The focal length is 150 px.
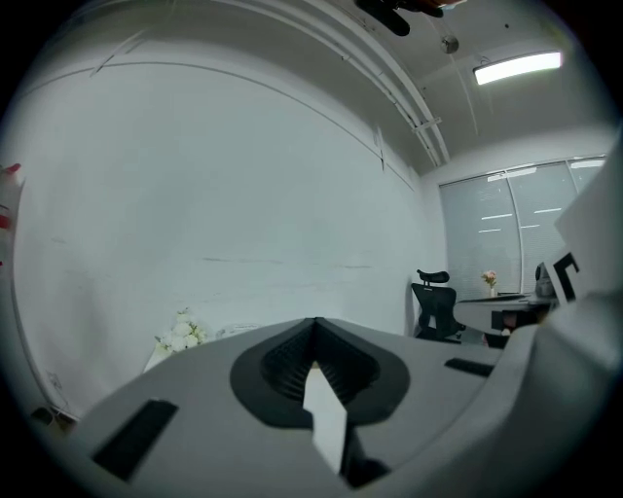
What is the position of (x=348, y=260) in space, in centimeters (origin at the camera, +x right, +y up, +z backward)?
(22.3, -6.3, -85.0)

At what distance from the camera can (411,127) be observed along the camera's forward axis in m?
1.123

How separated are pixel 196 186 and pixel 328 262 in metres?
0.688

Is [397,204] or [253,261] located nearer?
[253,261]

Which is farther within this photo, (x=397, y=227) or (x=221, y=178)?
(x=397, y=227)

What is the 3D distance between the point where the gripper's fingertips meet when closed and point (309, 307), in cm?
63.2

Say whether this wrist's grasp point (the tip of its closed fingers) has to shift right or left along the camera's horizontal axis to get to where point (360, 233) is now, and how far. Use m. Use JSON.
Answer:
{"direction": "right", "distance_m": 0.311}

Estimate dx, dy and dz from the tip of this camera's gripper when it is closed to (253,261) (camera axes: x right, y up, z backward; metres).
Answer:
(-0.240, 0.007, -0.459)

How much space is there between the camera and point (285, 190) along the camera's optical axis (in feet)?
2.147

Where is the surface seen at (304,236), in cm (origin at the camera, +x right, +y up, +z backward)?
(-3.3, 6.1, -69.7)

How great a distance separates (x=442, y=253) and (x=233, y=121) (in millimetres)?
2440

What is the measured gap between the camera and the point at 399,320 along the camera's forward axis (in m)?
1.191

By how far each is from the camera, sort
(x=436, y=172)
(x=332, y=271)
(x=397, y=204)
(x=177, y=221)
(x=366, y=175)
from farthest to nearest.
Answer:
(x=436, y=172) → (x=397, y=204) → (x=366, y=175) → (x=332, y=271) → (x=177, y=221)

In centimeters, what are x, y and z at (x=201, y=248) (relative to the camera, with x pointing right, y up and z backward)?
(-39.6, 0.4, -46.4)

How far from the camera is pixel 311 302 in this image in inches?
27.71

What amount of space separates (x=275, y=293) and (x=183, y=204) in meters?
0.507

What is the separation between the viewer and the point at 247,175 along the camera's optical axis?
55.9 cm

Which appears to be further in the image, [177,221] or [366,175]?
[366,175]

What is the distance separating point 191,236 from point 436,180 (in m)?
2.645

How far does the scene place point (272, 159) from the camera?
620 mm

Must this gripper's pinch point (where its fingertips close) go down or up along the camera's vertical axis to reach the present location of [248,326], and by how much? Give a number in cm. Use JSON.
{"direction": "down", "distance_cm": 26.1}

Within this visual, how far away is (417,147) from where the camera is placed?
5.354 feet

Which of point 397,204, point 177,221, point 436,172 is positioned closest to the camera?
point 177,221

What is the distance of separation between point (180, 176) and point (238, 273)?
44.3 centimetres

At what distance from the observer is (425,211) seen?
1740mm

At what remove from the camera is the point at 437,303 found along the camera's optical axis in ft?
3.521

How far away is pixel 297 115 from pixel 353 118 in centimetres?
65.1
